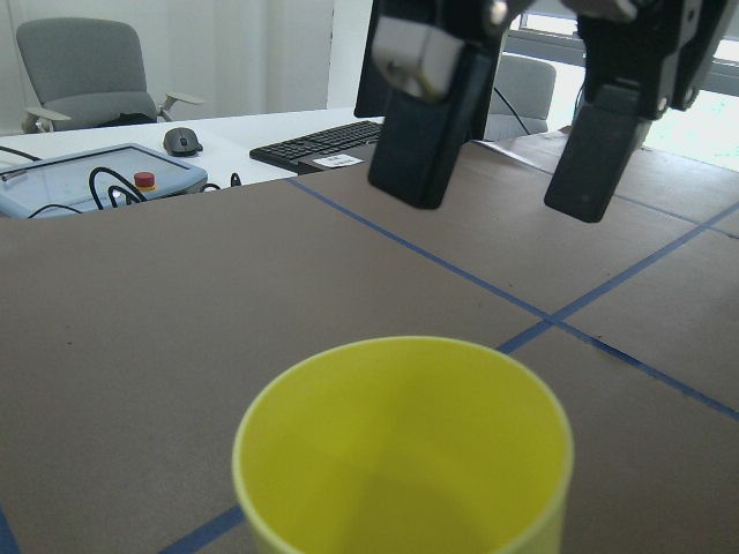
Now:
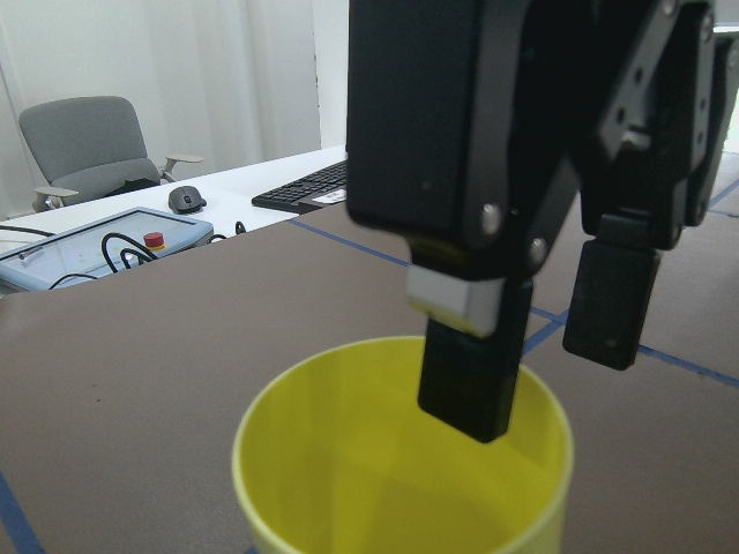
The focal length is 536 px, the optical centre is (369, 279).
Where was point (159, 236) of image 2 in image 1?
[151, 176]
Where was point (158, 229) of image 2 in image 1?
[150, 169]
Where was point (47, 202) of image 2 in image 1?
[37, 124]
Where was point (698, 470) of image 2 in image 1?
[672, 492]
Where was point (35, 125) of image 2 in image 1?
[32, 40]
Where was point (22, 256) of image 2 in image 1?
[5, 178]
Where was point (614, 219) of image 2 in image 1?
moved
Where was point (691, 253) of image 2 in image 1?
[687, 268]
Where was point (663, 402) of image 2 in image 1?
[645, 418]
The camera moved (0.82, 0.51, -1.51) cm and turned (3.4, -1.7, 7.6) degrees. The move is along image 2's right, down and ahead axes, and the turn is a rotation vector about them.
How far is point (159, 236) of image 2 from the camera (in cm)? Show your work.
In image 1: (151, 176)
Lens distortion: small
Corrected for the turn = (151, 176) rotated by (-3.4, 1.7, -7.6) degrees = (162, 238)
Shift in x = 162 - 159 = 3 px, too small to triangulate
Estimated depth ≈ 80.8 cm
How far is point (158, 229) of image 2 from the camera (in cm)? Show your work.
In image 1: (150, 169)
Lens distortion: small
Corrected for the turn = (150, 169) rotated by (-3.4, 1.7, -7.6) degrees = (160, 231)
Shift in x = 160 - 158 = 2 px, too small to triangulate
Estimated depth ≈ 87.8 cm
